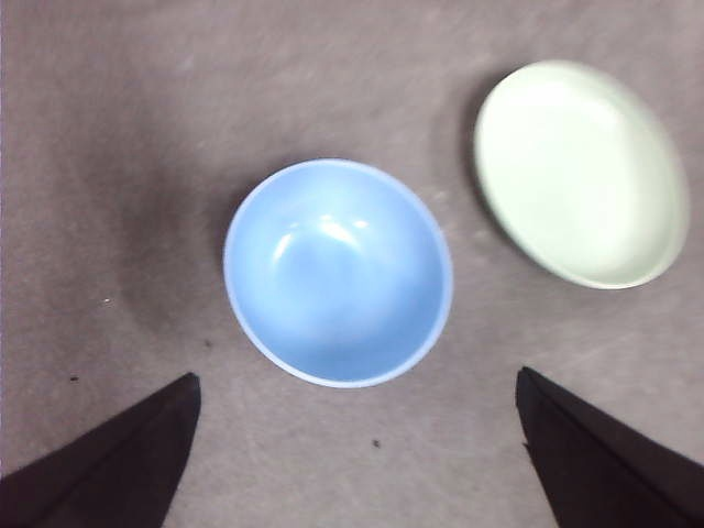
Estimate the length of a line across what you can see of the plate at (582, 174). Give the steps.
Physical size: about 20.2 cm
Edges: (494, 88), (670, 264)
Size in the image = sqrt((670 - 494)^2 + (264 - 88)^2) = 249 px
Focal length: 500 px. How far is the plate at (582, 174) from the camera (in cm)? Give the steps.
Distance from the camera = focal length * physical size / size in the image = 500 * 20.2 / 249 = 40.6 cm
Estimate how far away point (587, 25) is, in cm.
49.7
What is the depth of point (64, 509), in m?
0.075
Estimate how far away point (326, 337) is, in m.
0.321
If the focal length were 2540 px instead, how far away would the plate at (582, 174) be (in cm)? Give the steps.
Distance from the camera = focal length * physical size / size in the image = 2540 * 20.2 / 249 = 206.1 cm
